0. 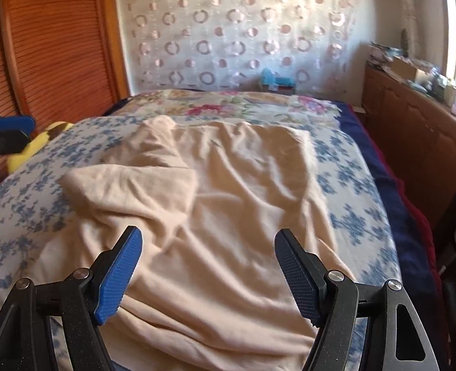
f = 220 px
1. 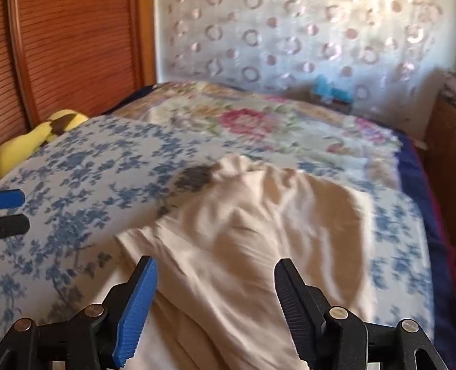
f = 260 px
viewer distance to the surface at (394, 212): 31.4 cm
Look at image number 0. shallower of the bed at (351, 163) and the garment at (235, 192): The garment
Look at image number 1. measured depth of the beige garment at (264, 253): 22.6 cm
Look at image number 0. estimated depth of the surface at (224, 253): 19.6 cm
